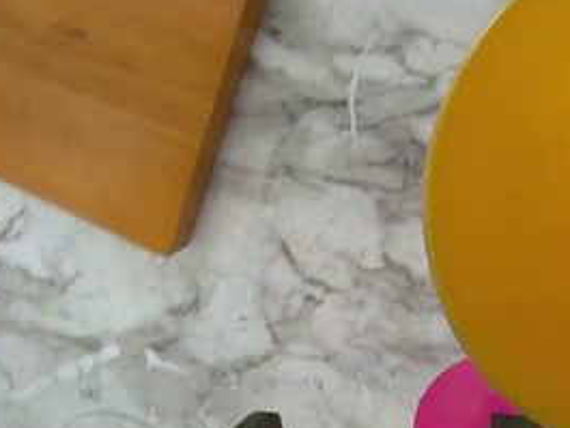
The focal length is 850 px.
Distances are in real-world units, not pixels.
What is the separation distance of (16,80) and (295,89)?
9.7 centimetres

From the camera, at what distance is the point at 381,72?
0.967 feet

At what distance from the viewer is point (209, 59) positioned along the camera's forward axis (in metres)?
0.293

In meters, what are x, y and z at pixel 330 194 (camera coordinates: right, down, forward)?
(0.017, -0.007, 0.311)

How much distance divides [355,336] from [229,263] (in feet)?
0.184

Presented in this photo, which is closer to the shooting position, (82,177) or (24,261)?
(82,177)

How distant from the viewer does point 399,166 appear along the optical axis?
300 millimetres

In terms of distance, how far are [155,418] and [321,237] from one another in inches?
4.41

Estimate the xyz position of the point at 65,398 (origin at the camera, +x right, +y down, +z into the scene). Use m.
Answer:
(-0.093, 0.080, 0.374)

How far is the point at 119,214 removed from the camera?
320 millimetres

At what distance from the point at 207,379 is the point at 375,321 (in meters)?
0.077

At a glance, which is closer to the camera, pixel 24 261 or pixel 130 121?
pixel 130 121

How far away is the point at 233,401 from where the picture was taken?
1.136 feet

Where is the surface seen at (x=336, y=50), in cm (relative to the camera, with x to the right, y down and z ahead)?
(1.8, -5.5, 29.8)

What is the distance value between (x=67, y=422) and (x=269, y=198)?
143 millimetres

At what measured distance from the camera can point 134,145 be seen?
0.311 metres

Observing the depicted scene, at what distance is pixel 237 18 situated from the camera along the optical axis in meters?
0.287

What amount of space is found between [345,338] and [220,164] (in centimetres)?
7.9

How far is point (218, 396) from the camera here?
1.142 feet

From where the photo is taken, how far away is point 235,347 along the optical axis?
34.0cm
